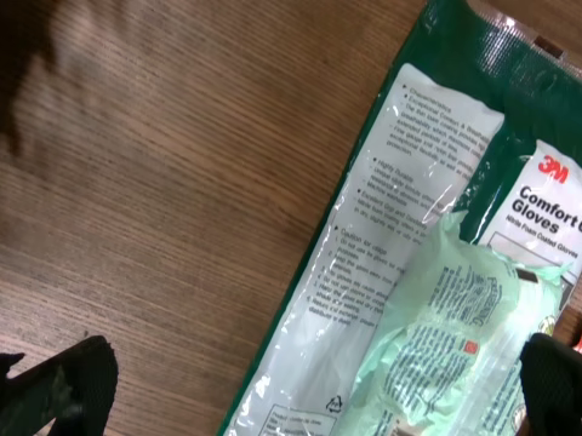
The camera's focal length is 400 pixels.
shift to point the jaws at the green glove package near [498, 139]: 8 centimetres right and 3 centimetres up
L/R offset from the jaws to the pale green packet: 6 centimetres right
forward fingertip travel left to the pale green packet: 5 centimetres
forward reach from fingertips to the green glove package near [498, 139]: 11 centimetres
